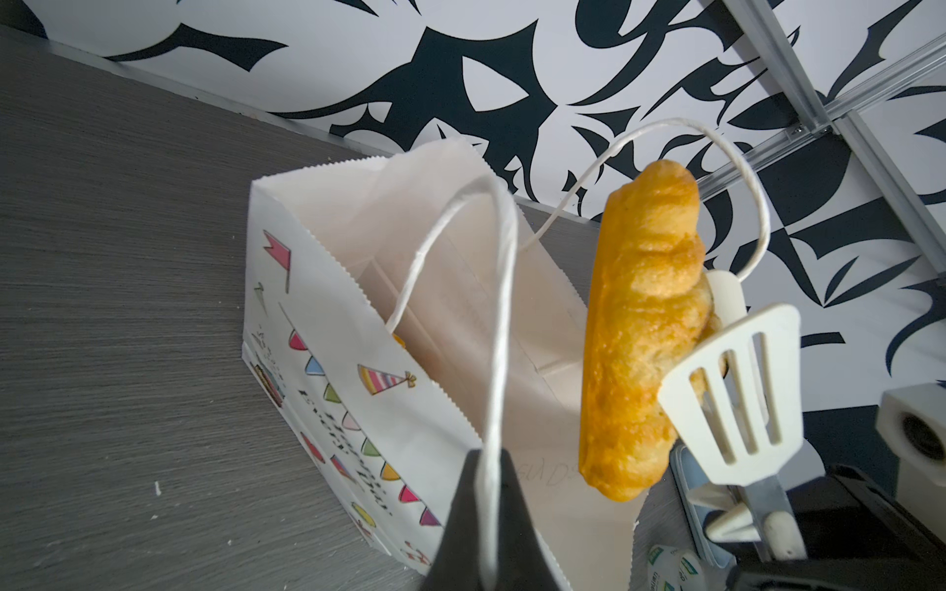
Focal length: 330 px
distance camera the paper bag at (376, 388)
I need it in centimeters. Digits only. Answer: 14
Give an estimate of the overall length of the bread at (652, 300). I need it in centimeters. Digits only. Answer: 14
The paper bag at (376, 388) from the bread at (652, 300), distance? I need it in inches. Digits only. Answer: 5
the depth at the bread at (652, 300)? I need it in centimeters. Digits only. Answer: 13
